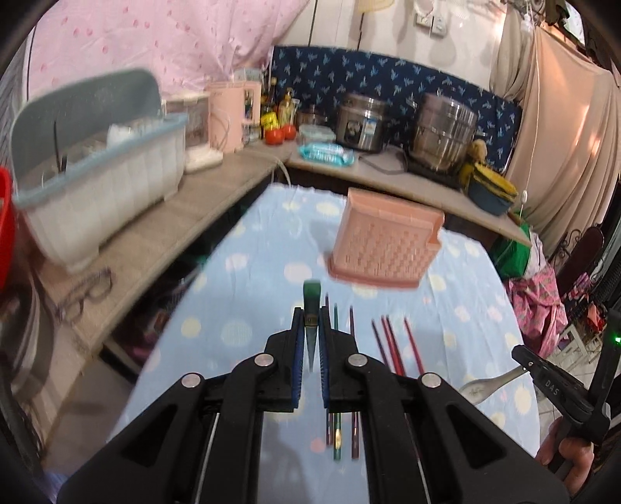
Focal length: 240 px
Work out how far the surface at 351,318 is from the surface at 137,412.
34.9 cm.
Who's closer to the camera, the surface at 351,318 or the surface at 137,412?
The surface at 137,412.
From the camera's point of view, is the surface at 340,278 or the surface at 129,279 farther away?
The surface at 340,278.
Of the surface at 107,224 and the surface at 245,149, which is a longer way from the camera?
The surface at 245,149.
